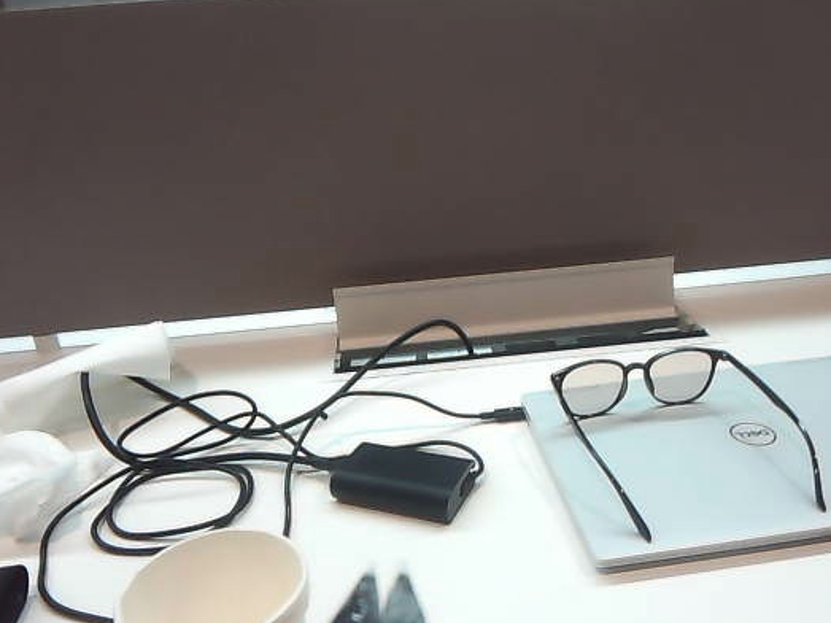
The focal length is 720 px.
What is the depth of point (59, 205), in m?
0.735
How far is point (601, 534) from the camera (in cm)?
43.4
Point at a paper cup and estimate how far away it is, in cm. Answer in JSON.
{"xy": [213, 617], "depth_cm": 31.3}
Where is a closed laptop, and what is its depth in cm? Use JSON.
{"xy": [744, 461], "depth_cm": 49.5}
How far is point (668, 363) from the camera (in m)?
0.565
